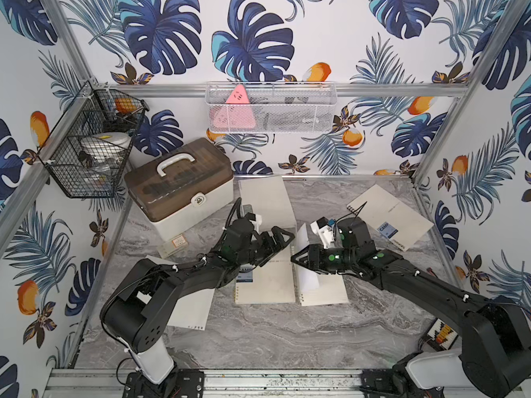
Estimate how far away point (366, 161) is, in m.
1.220
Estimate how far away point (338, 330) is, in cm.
85.5
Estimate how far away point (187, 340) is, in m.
0.842
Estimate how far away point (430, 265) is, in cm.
98.8
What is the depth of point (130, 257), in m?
1.006
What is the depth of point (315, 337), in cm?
84.4
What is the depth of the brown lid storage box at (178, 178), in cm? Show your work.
Endpoints: (166, 154), (190, 202)
Actual span ≈ 18.4 cm
Apparent span = sqrt((190 - 166)^2 + (202 - 154)^2) = 54 px
Focal length ≈ 300 px
Depth = focal length * actual span / apparent span = 300 * 18.4 / 54 = 102.2 cm
